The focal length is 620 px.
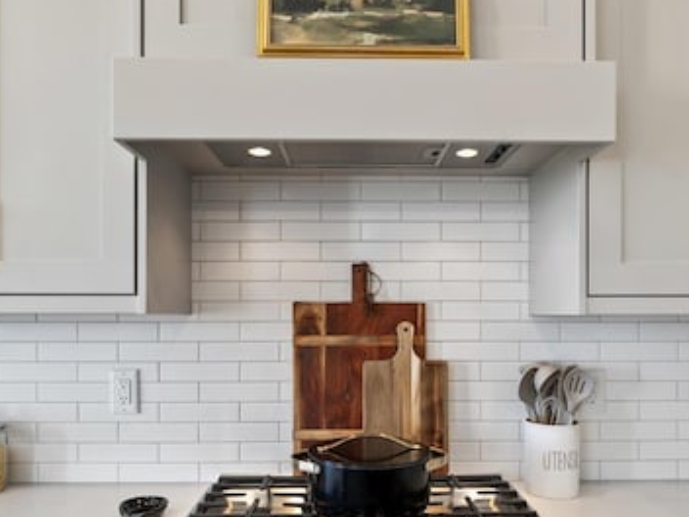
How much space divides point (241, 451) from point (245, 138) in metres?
0.94

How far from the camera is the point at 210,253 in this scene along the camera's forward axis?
1794mm

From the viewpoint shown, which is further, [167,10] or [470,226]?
[470,226]

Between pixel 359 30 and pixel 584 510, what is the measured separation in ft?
4.13

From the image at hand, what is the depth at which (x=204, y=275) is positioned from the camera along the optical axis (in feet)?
5.86

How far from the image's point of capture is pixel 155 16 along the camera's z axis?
1430 mm

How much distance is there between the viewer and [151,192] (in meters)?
1.47

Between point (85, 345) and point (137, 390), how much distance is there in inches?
7.8

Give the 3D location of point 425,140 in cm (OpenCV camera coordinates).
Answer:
(16, -23, 122)

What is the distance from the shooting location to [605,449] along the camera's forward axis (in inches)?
68.2

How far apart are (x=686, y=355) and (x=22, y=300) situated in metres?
1.77

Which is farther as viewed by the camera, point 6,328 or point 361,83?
point 6,328

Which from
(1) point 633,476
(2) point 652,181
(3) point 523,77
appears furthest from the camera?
(1) point 633,476

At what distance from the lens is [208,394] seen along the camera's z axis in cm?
176

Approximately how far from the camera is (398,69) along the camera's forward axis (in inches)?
47.9

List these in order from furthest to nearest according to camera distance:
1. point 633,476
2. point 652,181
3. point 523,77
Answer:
1. point 633,476
2. point 652,181
3. point 523,77

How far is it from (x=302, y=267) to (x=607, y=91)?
0.93m

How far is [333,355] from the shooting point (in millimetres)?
1754

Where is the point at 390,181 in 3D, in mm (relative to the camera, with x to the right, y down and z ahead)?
(136, -218, 1807)

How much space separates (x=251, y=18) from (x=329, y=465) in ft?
3.22

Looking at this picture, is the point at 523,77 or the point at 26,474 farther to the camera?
the point at 26,474

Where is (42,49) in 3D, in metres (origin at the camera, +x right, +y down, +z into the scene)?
(-0.68, -0.47, 1.47)

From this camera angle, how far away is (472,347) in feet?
5.80
